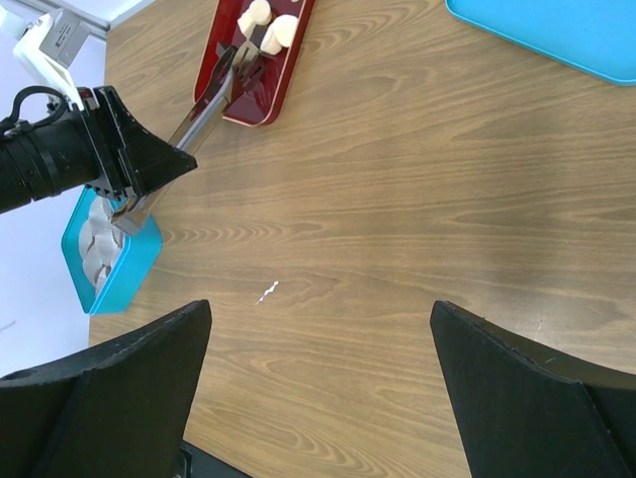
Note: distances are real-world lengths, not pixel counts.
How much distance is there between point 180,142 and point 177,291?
297 millimetres

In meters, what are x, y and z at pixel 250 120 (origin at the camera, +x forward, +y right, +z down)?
(0.556, -0.095, -0.166)

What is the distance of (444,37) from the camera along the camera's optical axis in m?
0.409

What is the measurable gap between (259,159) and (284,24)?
0.175 metres

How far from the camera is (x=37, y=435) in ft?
0.204

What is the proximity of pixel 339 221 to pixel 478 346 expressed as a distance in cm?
36.1

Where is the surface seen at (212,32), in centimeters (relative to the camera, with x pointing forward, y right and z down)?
(56.9, -15.1, -29.6)

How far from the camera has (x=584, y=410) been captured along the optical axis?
6.6 centimetres

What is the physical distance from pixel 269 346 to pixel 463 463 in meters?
0.258

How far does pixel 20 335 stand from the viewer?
0.720 metres

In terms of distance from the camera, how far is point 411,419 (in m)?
0.379

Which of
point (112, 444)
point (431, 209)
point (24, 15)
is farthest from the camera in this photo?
point (24, 15)

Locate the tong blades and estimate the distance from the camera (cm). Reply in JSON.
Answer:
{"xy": [204, 109], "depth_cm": 46.3}

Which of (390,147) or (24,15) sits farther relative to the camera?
(24,15)

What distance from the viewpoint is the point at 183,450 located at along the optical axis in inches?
22.53

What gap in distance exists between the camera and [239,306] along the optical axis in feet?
1.811

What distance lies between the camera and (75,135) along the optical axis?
0.336m

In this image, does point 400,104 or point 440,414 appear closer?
point 440,414
